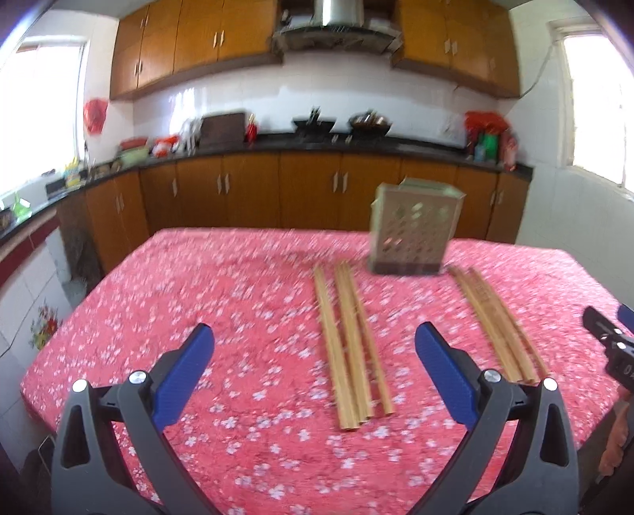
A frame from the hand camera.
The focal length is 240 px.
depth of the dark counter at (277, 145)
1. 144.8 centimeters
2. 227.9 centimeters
1
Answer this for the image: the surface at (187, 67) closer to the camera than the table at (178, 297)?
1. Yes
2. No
2
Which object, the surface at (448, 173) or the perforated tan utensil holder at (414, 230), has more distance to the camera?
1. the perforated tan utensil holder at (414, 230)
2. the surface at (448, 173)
2
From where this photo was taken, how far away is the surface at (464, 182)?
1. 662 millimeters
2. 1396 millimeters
2
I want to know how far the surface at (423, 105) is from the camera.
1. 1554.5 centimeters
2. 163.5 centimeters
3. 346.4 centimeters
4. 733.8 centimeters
2
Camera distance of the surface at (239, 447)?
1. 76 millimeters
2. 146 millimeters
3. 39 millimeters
2
